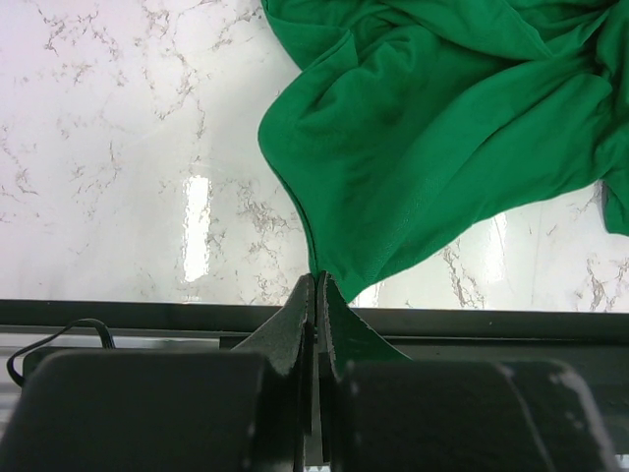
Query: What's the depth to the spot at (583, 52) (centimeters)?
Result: approx. 32.0 cm
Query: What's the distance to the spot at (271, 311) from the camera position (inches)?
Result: approx. 13.1 in
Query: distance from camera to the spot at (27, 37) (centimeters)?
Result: approx. 28.5 cm
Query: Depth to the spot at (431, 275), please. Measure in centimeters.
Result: approx. 35.0 cm
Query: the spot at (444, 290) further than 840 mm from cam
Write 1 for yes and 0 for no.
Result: 0
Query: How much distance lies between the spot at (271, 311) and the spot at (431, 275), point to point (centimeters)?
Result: approx. 14.7 cm
